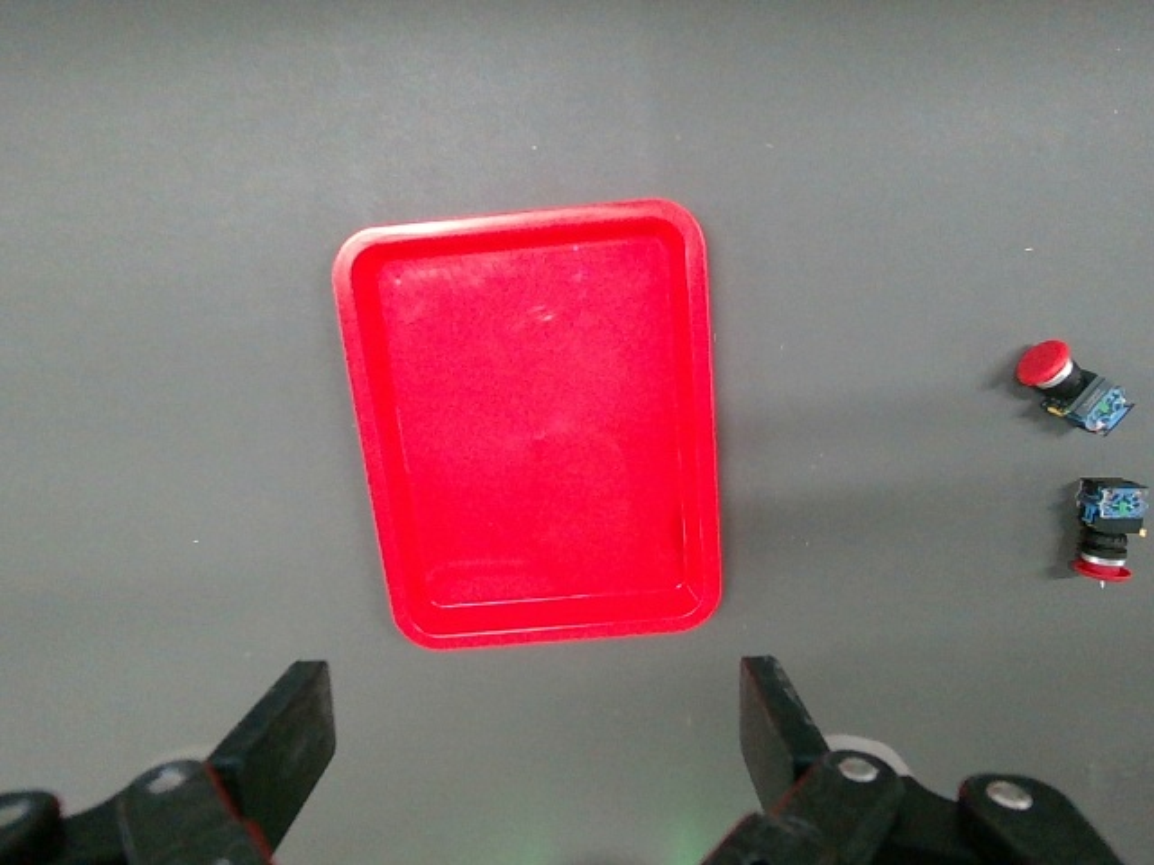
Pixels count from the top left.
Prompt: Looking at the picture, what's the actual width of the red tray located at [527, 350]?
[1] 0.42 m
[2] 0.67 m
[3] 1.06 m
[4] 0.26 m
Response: 4

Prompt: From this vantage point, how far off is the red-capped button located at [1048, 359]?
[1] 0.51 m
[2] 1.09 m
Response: 1

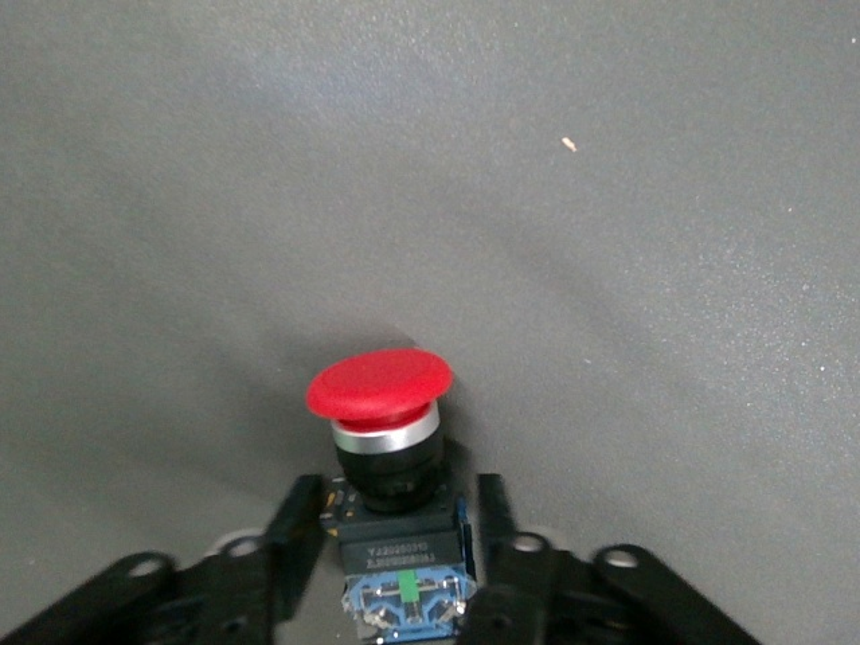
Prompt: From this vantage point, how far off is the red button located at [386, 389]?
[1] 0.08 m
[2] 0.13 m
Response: 2

